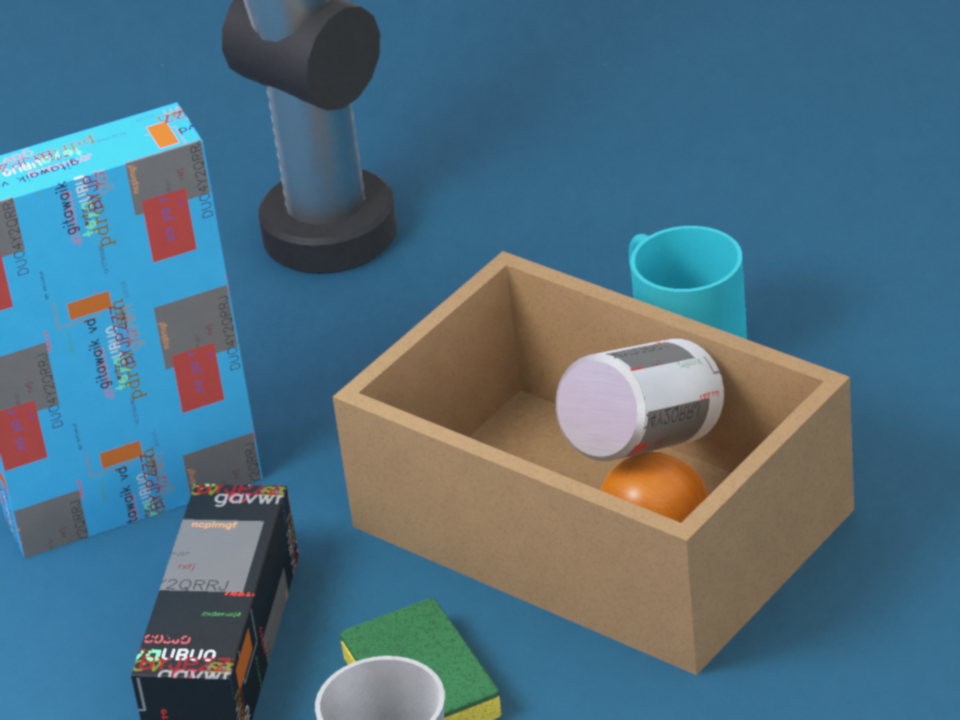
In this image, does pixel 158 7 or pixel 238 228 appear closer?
pixel 238 228

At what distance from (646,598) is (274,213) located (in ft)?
1.923

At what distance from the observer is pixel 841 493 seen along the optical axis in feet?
7.464

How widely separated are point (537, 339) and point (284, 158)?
29.5 centimetres

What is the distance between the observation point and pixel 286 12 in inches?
96.72

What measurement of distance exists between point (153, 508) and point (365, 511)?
0.164 m

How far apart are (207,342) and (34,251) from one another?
0.160 metres

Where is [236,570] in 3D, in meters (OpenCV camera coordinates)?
(-0.166, 0.144, 2.209)

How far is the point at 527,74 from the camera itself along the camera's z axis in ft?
9.177

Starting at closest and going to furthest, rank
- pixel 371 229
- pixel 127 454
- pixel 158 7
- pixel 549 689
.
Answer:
pixel 549 689
pixel 127 454
pixel 371 229
pixel 158 7

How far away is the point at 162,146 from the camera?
2.206 m

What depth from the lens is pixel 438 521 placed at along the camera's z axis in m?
2.269

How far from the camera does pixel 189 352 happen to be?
230.2cm

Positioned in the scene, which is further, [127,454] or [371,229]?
[371,229]

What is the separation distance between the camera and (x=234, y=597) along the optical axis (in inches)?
86.11

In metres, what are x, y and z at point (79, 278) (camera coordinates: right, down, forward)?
(-0.277, -0.056, 2.231)

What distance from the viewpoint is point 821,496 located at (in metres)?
2.251
